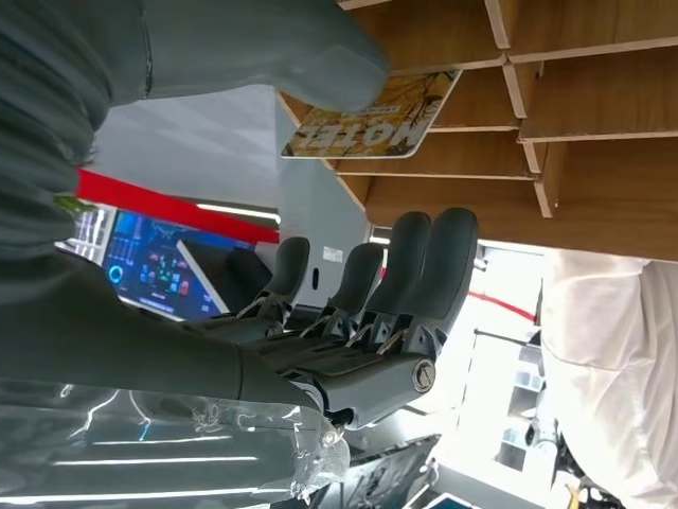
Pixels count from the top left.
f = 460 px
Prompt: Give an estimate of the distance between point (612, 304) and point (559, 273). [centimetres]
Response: 5.6 cm.

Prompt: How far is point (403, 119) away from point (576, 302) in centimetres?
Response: 36.0 cm.

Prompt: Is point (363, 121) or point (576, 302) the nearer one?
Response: Point (363, 121).

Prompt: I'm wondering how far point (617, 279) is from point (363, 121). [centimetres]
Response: 36.7 cm.

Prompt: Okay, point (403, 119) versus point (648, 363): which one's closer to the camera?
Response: Point (403, 119).

